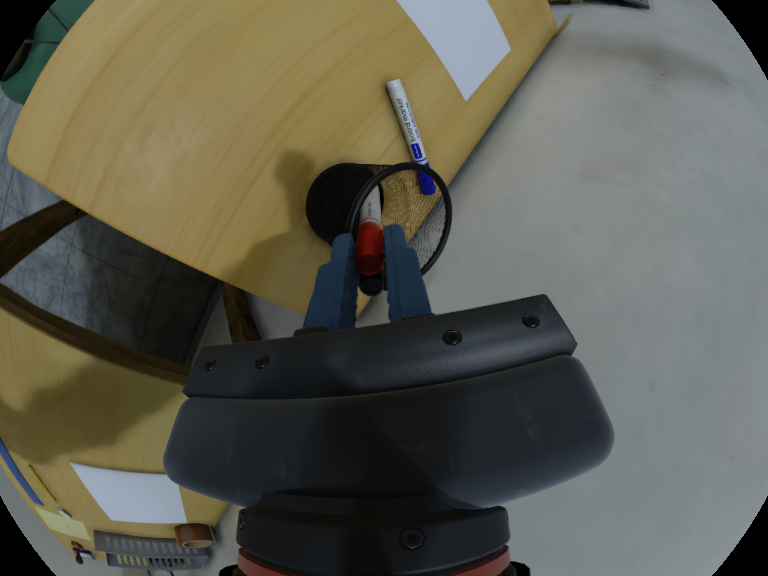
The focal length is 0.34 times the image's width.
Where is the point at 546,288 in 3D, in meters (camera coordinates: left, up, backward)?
(-0.149, 0.000, -0.210)

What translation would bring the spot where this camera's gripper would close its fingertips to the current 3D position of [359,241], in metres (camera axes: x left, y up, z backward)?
(0.006, 0.001, 0.003)

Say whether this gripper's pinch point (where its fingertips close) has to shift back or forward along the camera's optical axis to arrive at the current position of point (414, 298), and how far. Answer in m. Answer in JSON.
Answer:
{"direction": "back", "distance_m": 0.059}

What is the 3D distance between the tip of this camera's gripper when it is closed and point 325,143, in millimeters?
128

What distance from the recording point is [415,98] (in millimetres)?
233

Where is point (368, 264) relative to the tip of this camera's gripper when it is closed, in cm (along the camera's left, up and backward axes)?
(0.1, -1.3, 1.1)

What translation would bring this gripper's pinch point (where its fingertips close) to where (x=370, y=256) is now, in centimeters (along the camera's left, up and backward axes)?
(-0.1, -0.9, 1.6)

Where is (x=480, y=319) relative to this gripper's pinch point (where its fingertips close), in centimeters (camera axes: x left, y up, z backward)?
(-3.2, -3.3, 8.8)

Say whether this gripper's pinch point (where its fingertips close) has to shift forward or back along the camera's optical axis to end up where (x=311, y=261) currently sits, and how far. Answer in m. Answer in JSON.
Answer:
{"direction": "forward", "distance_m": 0.107}

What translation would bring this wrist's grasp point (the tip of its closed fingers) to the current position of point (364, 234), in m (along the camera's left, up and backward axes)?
(0.004, 0.005, 0.000)

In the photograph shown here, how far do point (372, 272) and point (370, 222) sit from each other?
0.129 ft

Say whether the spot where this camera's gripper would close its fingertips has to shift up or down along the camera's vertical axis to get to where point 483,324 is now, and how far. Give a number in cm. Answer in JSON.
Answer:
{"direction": "down", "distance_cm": 3.4}

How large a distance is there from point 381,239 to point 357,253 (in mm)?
17

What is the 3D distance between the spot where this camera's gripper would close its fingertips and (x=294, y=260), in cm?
12.4

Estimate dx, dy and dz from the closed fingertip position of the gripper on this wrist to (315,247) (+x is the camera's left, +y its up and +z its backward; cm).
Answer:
(6.0, 1.5, -10.3)

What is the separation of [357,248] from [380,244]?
1.3 cm

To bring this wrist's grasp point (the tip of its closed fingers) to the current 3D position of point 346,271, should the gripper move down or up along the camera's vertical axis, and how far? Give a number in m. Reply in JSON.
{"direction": "down", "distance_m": 0.018}

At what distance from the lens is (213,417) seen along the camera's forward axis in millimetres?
51

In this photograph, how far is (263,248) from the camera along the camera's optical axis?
22.1 centimetres

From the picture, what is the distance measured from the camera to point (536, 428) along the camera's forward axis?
0.124 feet
